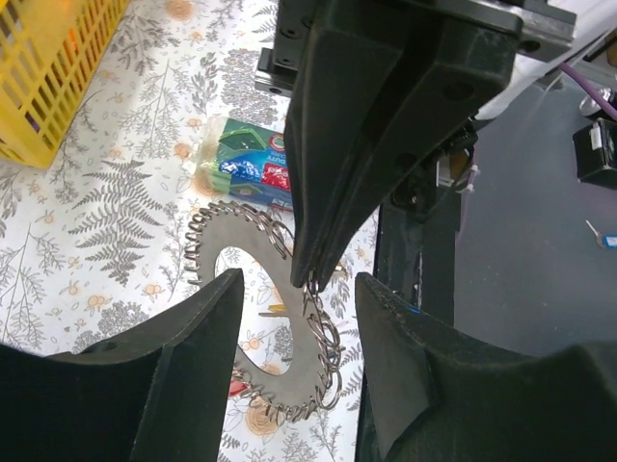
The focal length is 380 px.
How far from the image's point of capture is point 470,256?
55.8 centimetres

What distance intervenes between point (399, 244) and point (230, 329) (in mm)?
437

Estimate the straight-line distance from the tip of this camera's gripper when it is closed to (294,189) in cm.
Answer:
5.0

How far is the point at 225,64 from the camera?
54.6 cm

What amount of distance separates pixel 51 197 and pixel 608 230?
848 millimetres

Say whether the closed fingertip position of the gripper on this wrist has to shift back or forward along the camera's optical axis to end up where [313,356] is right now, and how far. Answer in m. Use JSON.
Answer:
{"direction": "forward", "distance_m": 0.054}

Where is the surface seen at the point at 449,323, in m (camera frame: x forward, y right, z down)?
(0.514, 0.203, 0.122)

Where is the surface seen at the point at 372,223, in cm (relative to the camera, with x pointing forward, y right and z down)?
(52.9, 10.0, -1.5)

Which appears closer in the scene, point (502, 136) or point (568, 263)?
point (568, 263)

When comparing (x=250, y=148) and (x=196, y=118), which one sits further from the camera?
(x=196, y=118)

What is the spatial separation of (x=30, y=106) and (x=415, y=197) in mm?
469

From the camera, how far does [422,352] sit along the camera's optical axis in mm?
71

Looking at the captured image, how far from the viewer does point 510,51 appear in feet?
0.307

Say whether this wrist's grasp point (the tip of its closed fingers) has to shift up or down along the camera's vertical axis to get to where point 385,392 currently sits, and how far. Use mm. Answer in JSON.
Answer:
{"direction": "down", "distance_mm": 22}

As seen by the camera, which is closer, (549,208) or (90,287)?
(90,287)

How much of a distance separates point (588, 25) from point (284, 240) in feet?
1.154

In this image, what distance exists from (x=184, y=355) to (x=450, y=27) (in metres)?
0.098

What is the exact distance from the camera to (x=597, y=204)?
655mm

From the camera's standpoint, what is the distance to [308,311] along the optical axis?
19.2 centimetres

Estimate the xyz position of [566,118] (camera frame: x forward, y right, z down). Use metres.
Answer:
(0.698, 0.496, -0.216)

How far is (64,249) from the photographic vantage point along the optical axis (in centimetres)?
42.1

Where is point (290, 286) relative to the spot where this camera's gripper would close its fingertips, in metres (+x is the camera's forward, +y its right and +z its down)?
(0.048, -0.004, 0.009)

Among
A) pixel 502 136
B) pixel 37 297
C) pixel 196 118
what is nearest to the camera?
pixel 37 297

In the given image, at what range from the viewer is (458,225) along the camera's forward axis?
56.6cm

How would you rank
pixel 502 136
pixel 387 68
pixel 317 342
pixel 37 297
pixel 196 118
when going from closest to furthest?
pixel 387 68 → pixel 317 342 → pixel 37 297 → pixel 196 118 → pixel 502 136

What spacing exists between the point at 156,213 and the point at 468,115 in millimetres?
416

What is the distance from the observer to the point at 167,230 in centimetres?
45.6
